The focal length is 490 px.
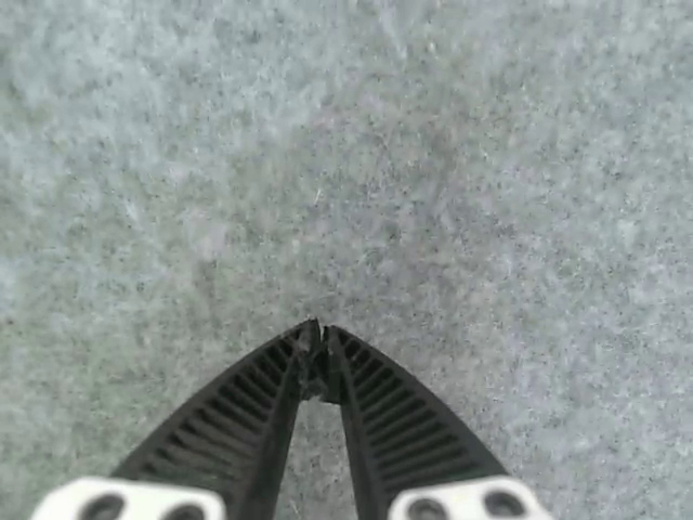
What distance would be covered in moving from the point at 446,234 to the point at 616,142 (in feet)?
0.277

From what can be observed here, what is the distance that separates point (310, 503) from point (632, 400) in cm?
12.2

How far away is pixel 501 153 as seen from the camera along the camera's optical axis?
18.0cm

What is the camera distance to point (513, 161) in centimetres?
18.1

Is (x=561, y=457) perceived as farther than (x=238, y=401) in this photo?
Yes

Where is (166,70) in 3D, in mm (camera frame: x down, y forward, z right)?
(-60, 154, -60)

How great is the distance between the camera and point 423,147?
172 millimetres

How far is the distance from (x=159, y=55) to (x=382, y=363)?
118 millimetres

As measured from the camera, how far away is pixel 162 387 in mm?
140

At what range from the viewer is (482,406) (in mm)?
164

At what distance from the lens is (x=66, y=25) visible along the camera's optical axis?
0.148 m

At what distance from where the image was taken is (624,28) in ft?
0.669

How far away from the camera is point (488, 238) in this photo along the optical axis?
17.3 cm

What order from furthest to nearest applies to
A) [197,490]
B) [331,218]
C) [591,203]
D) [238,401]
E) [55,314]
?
[591,203]
[331,218]
[55,314]
[238,401]
[197,490]

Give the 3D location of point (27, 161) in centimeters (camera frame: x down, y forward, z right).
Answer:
(-2.8, 14.0, -9.4)

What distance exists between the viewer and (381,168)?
0.167 m

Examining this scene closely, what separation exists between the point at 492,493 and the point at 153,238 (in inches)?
4.53

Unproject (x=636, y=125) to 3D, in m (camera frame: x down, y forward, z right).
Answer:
(-0.055, 0.198, 0.112)

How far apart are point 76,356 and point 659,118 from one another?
0.229 meters

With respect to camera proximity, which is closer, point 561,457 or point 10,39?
point 10,39

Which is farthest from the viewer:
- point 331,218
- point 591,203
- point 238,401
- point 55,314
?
point 591,203

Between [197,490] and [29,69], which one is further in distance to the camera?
[29,69]
